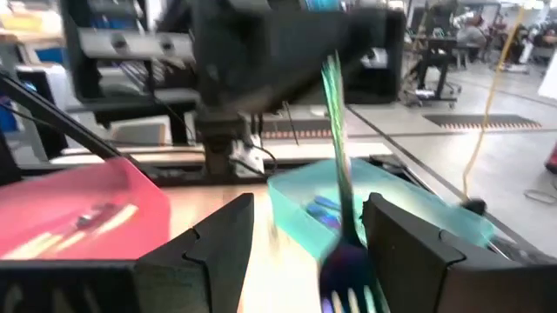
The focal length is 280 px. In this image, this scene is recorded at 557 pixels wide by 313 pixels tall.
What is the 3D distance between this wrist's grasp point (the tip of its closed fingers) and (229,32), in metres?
0.087

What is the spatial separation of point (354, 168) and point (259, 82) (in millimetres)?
422

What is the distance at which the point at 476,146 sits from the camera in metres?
3.211

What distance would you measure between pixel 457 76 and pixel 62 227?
6511 mm

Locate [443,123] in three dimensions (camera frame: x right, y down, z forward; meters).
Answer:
(2.277, -0.493, 3.943)

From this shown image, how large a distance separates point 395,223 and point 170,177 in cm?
50.5

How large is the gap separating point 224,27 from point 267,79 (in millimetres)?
40

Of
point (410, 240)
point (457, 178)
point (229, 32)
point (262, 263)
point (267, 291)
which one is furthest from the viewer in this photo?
point (457, 178)

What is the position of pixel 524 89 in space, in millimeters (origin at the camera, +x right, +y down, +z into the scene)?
(4413, -1239, 5077)

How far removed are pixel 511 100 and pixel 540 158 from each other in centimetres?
248.9

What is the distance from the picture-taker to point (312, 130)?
10.977 ft

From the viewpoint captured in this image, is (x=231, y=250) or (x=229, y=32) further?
(x=229, y=32)

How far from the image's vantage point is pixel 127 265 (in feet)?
0.122

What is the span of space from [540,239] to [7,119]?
324.4 centimetres

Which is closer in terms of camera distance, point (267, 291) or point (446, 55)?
point (267, 291)

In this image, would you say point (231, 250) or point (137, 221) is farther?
point (137, 221)

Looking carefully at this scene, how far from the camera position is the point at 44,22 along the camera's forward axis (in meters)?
1.999

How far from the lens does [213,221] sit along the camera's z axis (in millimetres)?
81

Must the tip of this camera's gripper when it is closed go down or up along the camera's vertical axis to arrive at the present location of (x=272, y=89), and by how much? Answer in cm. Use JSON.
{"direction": "up", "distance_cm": 4.6}

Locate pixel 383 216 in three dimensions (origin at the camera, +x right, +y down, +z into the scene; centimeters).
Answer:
(3.1, 1.8, 8.6)

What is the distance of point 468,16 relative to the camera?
185.46 inches

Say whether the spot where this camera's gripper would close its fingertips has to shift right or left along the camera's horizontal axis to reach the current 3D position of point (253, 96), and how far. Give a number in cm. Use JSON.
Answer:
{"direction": "left", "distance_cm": 2.3}

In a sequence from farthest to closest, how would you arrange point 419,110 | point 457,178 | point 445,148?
1. point 419,110
2. point 445,148
3. point 457,178

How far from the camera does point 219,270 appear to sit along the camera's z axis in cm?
7.1

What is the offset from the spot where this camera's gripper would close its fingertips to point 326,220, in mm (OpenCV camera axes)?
(60, 79, 332)

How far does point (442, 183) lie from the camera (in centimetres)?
246.3

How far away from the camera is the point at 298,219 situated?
383 millimetres
